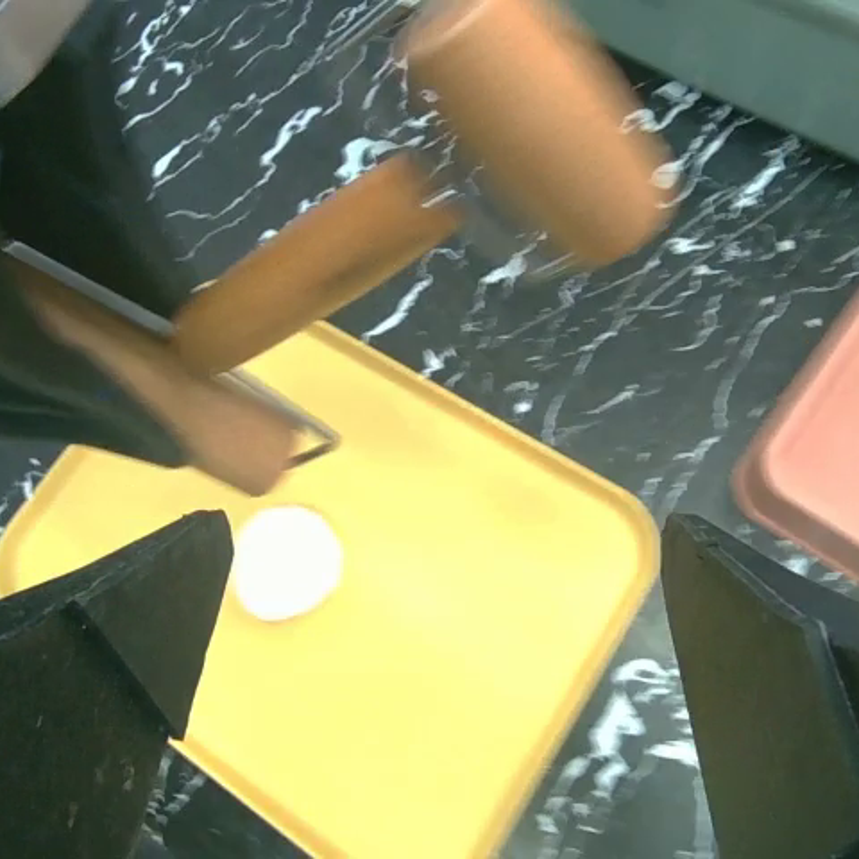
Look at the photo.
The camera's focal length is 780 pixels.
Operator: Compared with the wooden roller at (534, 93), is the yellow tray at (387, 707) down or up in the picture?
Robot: down
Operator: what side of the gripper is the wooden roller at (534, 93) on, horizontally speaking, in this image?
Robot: right
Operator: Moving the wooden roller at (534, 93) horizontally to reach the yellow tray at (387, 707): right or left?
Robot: left
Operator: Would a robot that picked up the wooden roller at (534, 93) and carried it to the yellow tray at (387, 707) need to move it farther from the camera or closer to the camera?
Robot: farther
